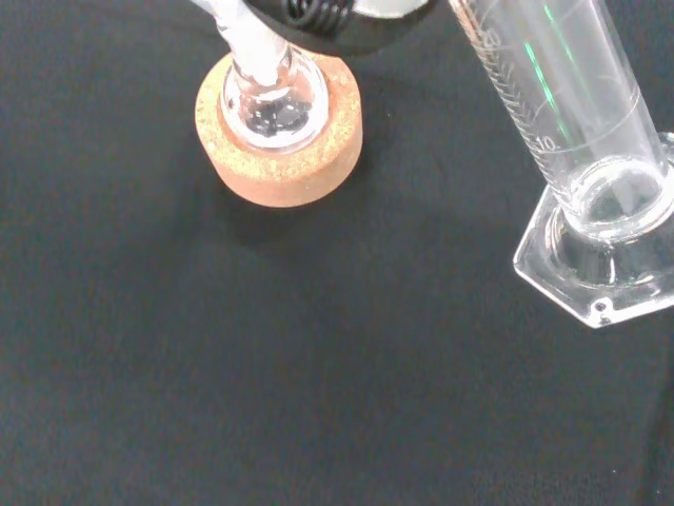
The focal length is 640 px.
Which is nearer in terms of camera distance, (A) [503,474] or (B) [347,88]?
(A) [503,474]

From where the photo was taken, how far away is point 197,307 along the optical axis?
31.0 cm

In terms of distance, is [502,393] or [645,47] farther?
[645,47]

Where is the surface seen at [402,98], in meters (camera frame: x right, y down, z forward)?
(0.033, -0.082, 0.340)

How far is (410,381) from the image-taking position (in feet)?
0.95

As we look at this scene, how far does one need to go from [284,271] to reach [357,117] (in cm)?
8.2

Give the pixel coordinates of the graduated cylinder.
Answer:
[590,211]

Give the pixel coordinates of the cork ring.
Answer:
(282,158)

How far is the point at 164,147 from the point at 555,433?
0.24 meters

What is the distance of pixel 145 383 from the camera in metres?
0.30

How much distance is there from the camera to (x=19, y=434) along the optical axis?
294 mm

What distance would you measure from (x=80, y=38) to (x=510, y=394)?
30.1 centimetres

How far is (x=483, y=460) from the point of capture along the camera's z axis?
0.910 ft

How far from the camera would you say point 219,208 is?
327mm

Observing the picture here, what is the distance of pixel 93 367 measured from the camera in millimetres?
303

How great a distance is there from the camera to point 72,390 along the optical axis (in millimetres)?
300

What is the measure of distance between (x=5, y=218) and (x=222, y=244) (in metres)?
0.11

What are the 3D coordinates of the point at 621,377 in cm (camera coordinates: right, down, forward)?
(12.4, 5.5, 28.6)
